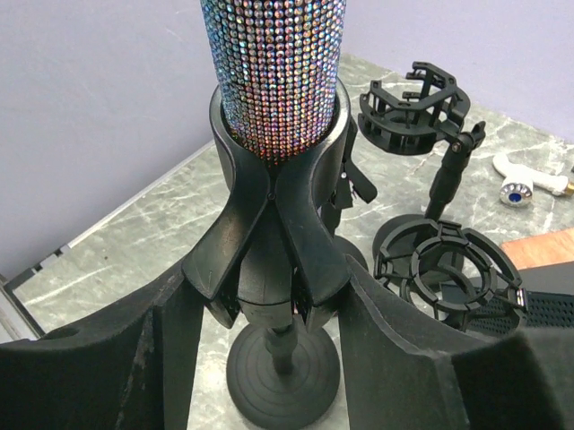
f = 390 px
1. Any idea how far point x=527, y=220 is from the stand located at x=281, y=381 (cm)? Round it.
39 cm
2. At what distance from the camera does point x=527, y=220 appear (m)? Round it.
0.52 m
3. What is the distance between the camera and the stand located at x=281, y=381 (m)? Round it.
0.37 m
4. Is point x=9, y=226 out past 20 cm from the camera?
yes
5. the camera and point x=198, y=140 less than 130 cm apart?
yes
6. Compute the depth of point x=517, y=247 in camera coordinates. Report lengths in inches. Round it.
19 in
